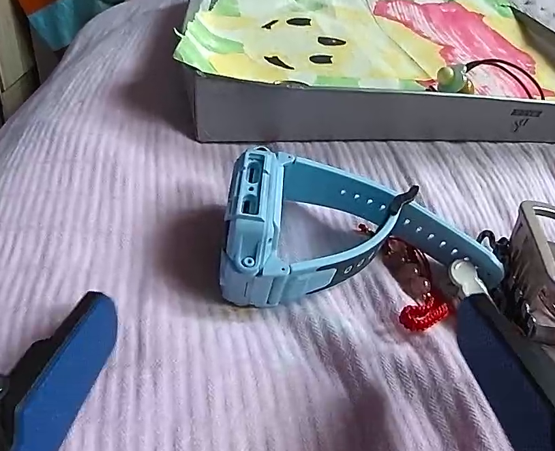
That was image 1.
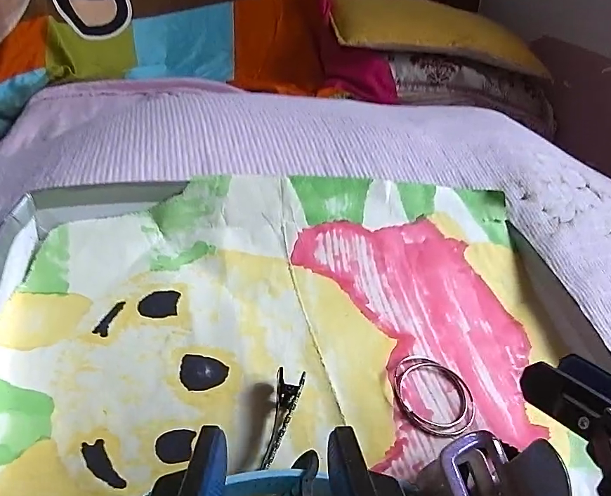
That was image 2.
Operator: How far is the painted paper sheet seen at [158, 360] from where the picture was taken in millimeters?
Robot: 187 mm
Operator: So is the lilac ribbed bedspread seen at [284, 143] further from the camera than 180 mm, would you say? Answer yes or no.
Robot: Yes
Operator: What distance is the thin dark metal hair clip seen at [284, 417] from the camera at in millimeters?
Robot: 179 mm
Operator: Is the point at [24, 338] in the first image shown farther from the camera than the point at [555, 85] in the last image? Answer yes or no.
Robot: No
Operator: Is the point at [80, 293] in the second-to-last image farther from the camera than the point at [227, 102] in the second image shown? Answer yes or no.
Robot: No
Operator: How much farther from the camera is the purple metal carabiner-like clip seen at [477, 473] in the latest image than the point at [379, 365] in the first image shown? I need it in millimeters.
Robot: 27 mm
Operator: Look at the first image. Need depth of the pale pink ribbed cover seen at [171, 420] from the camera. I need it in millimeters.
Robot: 99 mm
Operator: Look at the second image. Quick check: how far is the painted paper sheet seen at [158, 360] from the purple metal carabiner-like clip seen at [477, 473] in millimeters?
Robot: 150 mm
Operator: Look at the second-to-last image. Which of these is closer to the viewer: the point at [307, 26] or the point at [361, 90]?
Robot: The point at [361, 90]
